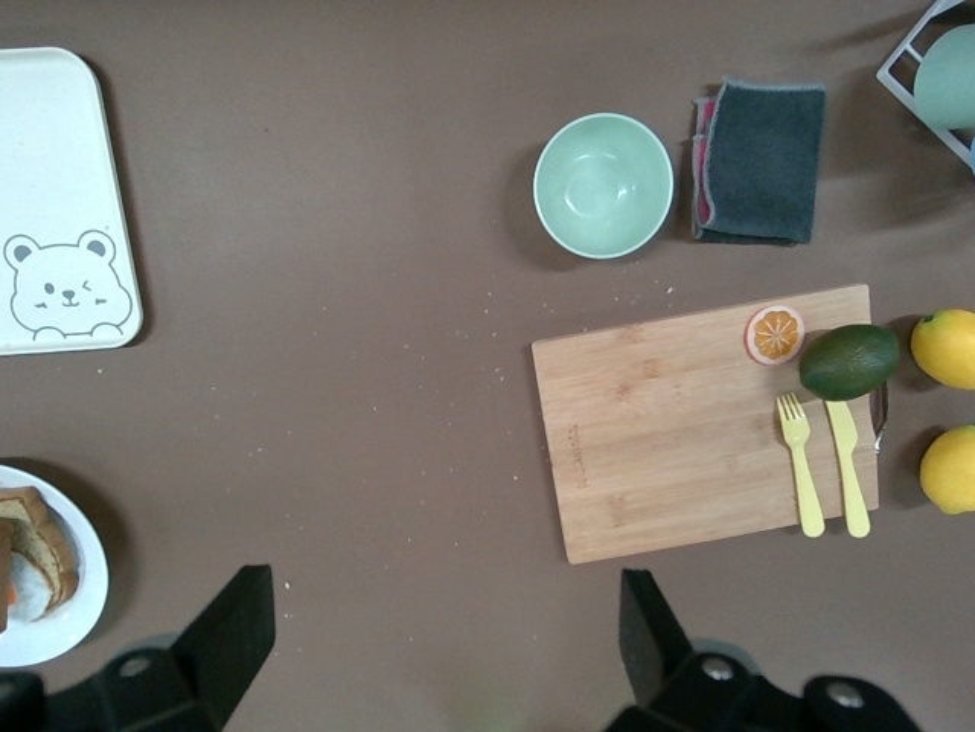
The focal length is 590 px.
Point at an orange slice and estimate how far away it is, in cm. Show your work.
Location: (774, 333)
Edges: (774, 305), (774, 365)
Size in pixels = 365 - 305 = 60 px
Physical size ~ 5.8 cm
Distance = focal length * physical size / size in pixels = 590 * 5.8 / 60 = 57.0 cm
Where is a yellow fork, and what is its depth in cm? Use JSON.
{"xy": [800, 476], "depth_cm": 59.5}
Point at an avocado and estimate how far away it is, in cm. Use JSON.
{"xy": [849, 360], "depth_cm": 51.7}
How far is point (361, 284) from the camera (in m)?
0.57
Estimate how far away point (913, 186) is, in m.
0.56
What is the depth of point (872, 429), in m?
0.60
